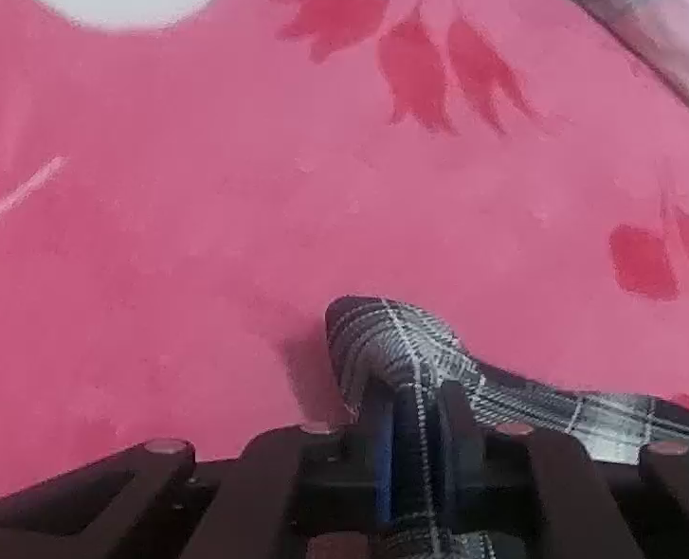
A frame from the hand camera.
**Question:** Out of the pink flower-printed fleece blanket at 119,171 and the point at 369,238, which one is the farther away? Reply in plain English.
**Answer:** I'd go with the point at 369,238.

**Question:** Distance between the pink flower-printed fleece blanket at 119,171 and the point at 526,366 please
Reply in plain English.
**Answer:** It's about 144 millimeters.

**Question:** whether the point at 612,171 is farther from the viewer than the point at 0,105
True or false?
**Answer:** true

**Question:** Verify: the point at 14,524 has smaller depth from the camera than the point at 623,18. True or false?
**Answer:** true

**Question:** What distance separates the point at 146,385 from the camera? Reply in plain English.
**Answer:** Somewhere near 164 millimeters.

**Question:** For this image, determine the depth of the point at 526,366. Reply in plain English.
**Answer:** It's roughly 231 millimeters from the lens.

